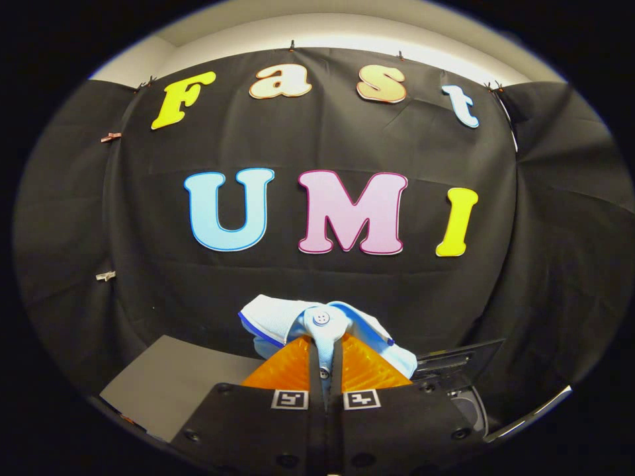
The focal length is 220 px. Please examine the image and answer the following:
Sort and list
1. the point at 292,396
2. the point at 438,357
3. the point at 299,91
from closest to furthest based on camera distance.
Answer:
the point at 292,396, the point at 438,357, the point at 299,91

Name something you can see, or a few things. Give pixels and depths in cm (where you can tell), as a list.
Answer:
- cloth (324, 324): 13.0 cm
- flat grey panel (172, 383)
- booth wall (324, 277): 76.7 cm

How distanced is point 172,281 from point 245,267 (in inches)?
13.92

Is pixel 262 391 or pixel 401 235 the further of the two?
pixel 401 235

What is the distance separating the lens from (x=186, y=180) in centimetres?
66.0

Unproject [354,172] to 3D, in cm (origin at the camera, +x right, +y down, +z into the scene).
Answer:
(12.1, -25.6, 69.4)

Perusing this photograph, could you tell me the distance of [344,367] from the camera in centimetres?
9.0

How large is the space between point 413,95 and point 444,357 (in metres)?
1.01

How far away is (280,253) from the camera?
74.0 centimetres

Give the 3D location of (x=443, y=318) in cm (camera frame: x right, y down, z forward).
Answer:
(59.8, 44.0, 84.0)

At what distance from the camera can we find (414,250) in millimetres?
761

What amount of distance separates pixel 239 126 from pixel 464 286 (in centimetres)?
119.5

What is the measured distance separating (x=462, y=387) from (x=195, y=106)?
139.4 centimetres

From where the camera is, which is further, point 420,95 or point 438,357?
point 420,95

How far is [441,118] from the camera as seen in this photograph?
65.3 cm

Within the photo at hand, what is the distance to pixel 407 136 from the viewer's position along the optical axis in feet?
2.20

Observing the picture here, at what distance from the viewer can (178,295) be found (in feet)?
2.47

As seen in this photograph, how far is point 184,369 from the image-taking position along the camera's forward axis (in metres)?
0.27
